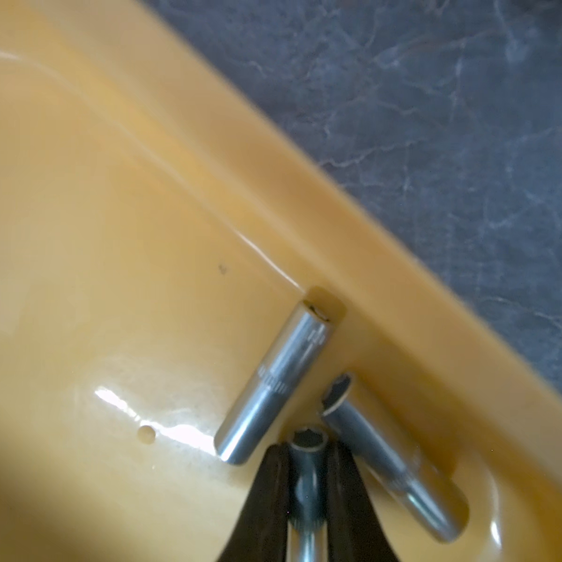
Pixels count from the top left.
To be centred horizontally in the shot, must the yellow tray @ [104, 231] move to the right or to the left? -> right
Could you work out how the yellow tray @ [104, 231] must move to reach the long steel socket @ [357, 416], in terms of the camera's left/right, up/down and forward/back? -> right by 7.1 centimetres, then down by 4.7 centimetres, then back by 0.6 centimetres
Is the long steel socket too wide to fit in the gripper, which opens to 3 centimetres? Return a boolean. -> false
